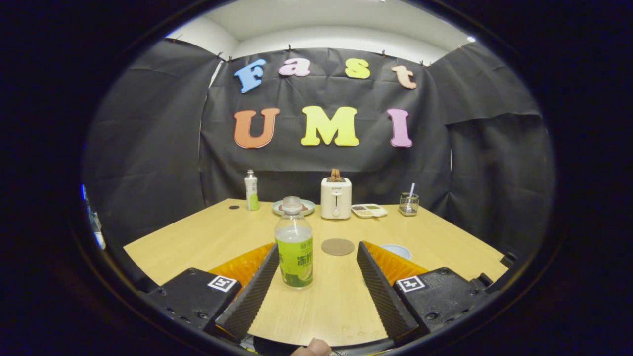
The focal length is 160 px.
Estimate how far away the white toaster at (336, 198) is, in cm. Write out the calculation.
Actual size ~ 12.1 cm
Edges: (321, 198), (351, 198)
Apparent size = 351 - 321 = 30 px
Distance = focal length * actual size / apparent size = 160 * 12.1 / 30 = 64.5 cm
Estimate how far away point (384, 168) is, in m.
0.901
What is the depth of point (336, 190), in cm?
61.6
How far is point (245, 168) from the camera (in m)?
0.902
